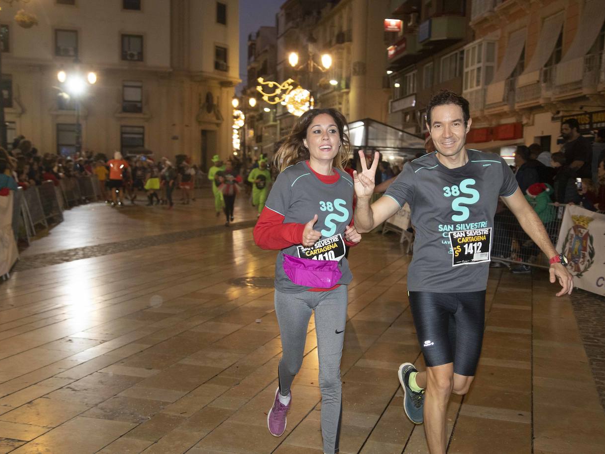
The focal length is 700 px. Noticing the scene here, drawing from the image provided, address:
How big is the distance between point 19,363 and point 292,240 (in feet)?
10.9

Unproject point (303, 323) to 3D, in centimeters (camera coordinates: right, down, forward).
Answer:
(1, 55, 401)

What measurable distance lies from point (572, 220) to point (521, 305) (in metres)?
2.43

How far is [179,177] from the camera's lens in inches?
1125

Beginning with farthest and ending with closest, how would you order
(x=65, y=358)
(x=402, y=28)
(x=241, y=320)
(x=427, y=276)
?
(x=402, y=28), (x=241, y=320), (x=65, y=358), (x=427, y=276)

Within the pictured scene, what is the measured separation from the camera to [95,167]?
30.9 m

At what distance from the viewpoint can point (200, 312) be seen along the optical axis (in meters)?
7.84

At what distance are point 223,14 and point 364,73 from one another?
11037 millimetres

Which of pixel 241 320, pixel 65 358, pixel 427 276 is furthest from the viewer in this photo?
pixel 241 320

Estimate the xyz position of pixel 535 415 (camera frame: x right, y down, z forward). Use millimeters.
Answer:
(1601, 1290, 4798)

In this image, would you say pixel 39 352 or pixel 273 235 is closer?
pixel 273 235

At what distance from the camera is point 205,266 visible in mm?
11442

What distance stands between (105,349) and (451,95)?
3987mm

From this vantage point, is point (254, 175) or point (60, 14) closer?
point (254, 175)

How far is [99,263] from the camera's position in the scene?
11.6 m

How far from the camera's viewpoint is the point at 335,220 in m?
3.90

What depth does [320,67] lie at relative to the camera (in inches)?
913

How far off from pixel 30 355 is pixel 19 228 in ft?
28.6

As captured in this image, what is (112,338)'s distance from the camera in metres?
6.65

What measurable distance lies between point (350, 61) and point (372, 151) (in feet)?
107

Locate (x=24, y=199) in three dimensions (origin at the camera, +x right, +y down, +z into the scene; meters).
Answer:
(-5.88, -0.57, 14.65)

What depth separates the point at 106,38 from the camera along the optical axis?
46340mm

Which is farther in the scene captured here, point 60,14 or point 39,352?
point 60,14
